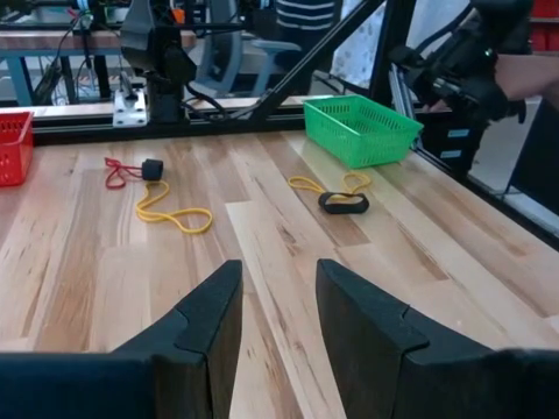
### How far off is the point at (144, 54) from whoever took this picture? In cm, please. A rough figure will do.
49

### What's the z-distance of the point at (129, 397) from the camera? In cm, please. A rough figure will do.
3

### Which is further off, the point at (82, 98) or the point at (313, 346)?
point at (82, 98)

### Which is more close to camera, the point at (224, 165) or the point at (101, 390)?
point at (101, 390)

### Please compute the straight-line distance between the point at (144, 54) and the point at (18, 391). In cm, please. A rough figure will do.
54

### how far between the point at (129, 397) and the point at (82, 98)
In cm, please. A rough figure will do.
284

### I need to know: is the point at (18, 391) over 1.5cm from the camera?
Yes

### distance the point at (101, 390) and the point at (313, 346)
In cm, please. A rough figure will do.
26

